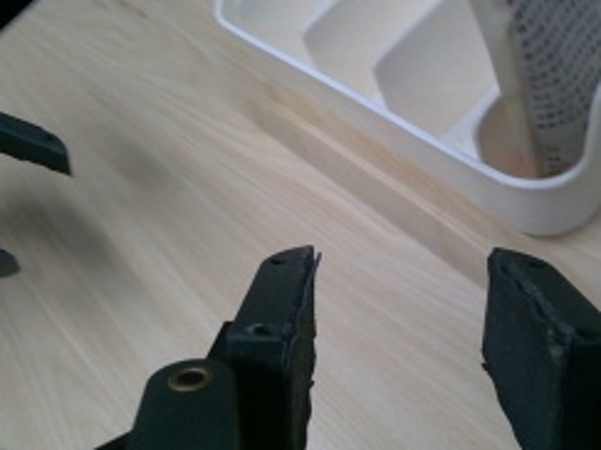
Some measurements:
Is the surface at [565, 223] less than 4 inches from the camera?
No.
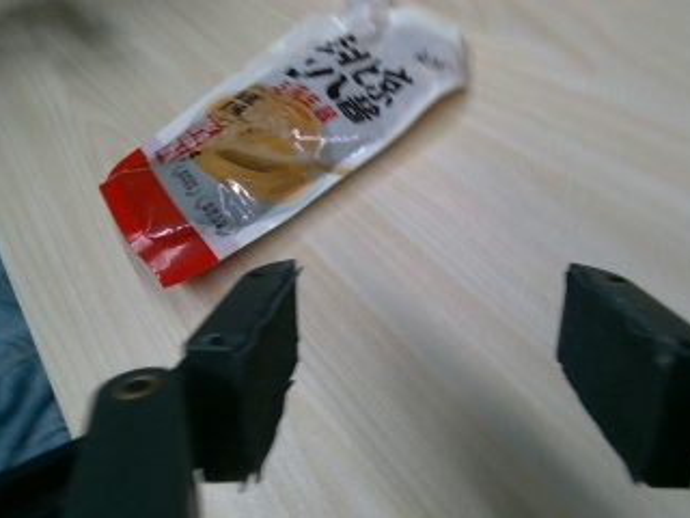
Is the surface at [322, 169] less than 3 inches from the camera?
No.
